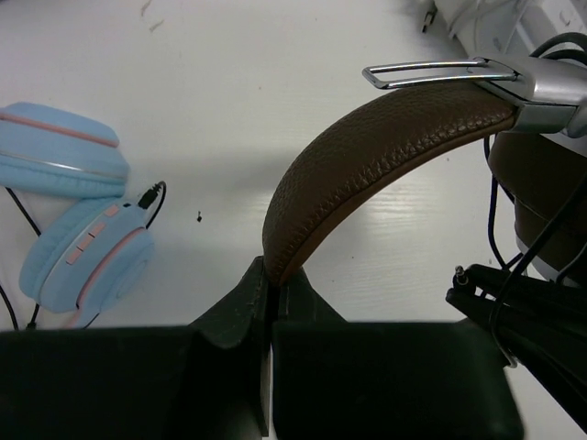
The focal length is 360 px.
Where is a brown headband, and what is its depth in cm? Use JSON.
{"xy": [404, 128], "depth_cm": 9.3}
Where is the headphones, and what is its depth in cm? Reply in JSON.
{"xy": [84, 263], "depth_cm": 21.8}
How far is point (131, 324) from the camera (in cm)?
29.7
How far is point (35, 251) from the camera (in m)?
0.21
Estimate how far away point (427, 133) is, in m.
0.09
